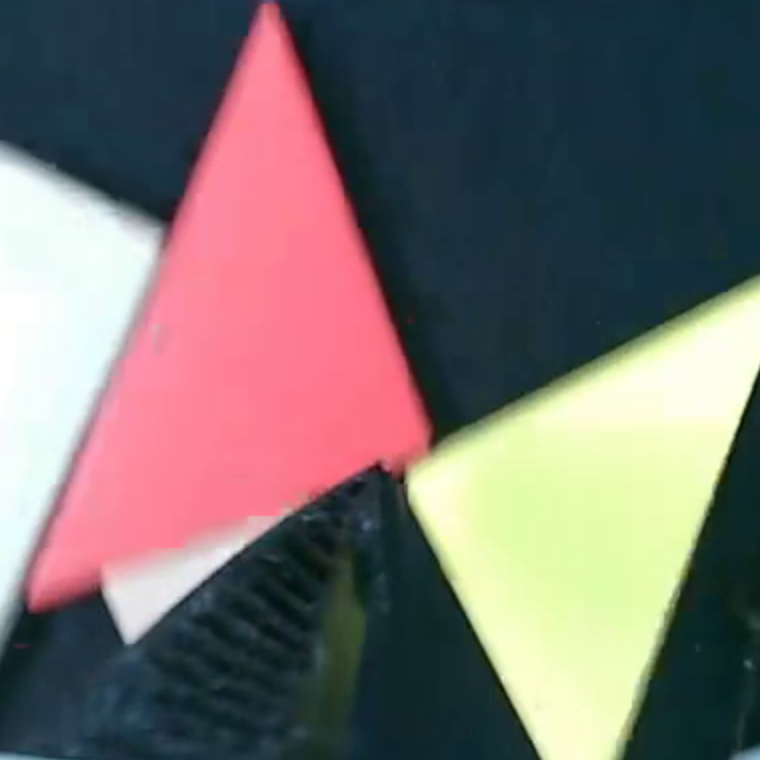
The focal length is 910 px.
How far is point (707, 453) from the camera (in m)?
0.15
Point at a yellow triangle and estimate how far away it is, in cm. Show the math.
Position in the image: (603, 507)
Edges: (423, 460), (690, 556)
Span in pixels = sqrt((690 - 423)**2 + (556 - 460)**2) = 284 px
Real span ~ 4.7 cm
Depth = focal length * real span / span in pixels = 910 * 4.7 / 284 = 15.1 cm
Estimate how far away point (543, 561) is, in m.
0.15
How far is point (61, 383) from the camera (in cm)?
13.9
